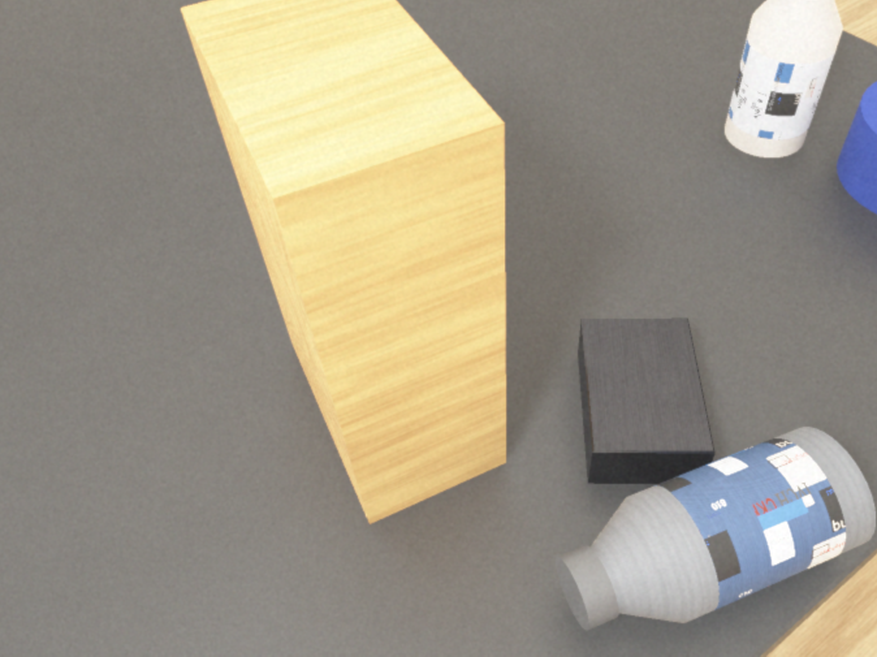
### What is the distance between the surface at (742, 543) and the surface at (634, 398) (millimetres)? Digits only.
88

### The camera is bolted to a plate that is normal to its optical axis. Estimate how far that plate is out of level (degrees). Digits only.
40

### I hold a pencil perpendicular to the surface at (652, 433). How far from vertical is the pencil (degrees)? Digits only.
0

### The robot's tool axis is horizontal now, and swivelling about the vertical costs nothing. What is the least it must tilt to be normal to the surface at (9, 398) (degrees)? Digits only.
90

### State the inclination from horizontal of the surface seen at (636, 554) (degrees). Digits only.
30

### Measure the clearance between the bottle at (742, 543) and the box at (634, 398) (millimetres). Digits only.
4

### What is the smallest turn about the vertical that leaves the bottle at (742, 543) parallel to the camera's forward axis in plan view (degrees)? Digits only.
74

